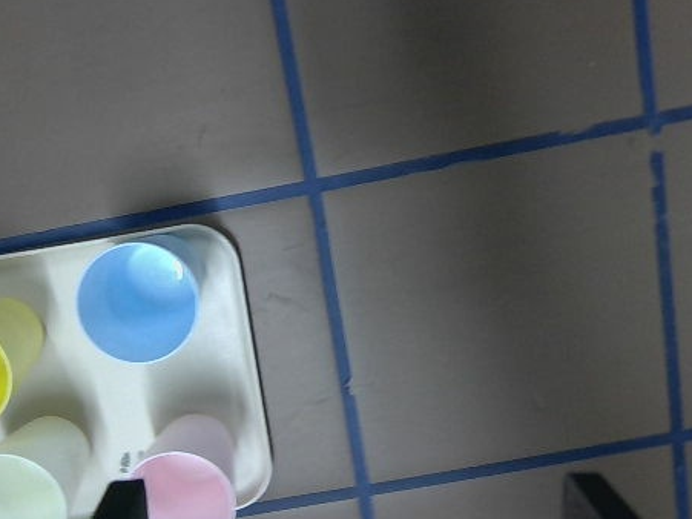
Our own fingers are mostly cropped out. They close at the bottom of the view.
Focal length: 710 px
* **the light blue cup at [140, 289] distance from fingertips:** 0.361 m.
